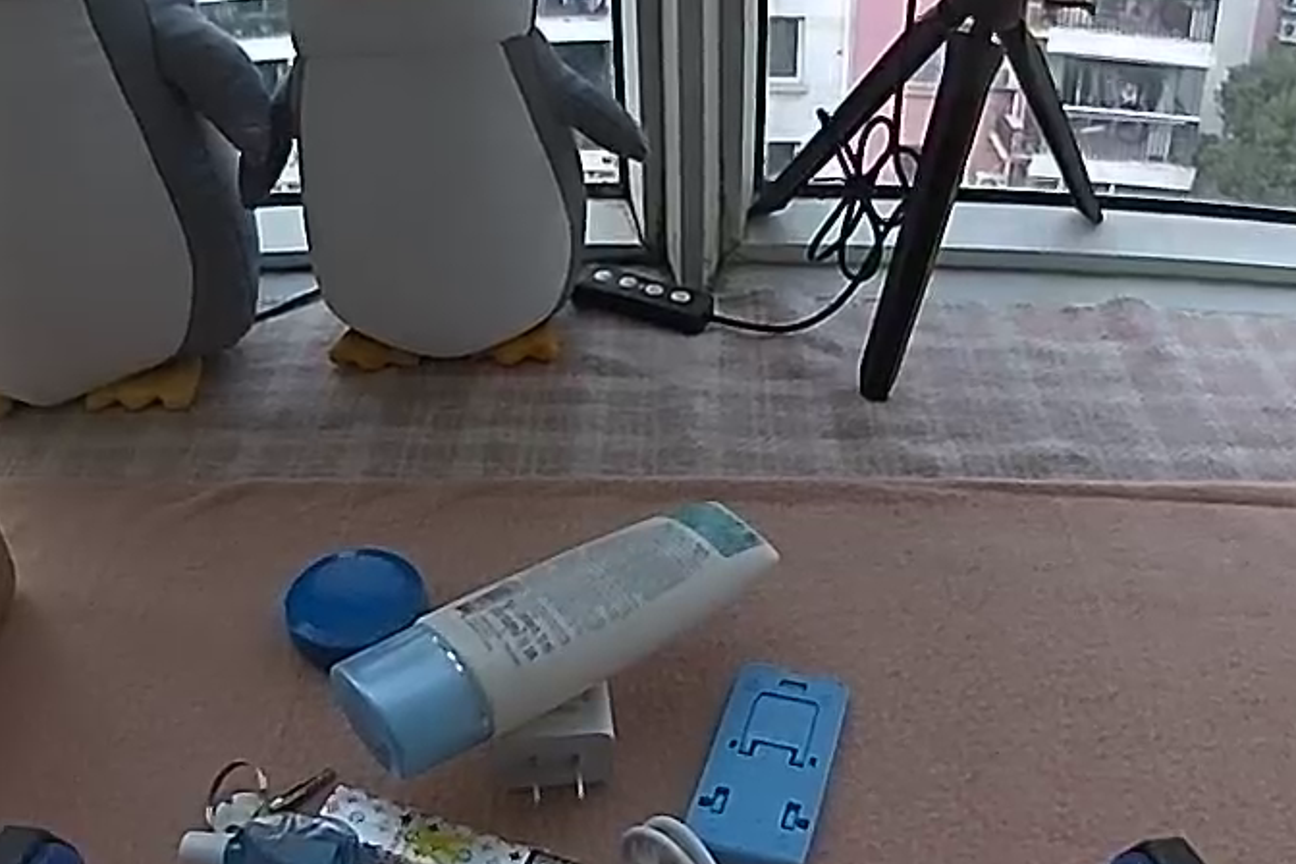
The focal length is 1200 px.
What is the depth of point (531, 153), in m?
0.48
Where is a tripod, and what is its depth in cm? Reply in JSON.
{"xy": [972, 31], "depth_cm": 45.1}
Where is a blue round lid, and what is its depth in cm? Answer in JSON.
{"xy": [351, 598], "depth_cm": 40.6}
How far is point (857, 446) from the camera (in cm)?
48.5
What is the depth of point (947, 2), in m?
0.46
